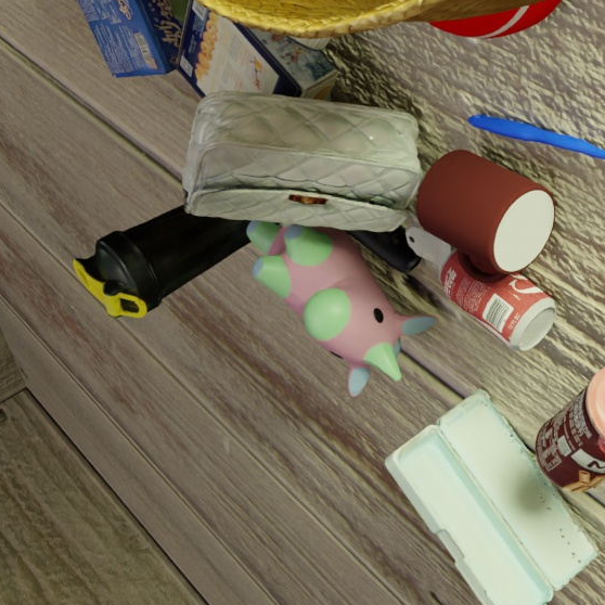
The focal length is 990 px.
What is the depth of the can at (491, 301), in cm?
83.8
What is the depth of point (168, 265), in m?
1.064
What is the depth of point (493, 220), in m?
0.745
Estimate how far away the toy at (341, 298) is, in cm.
101.6
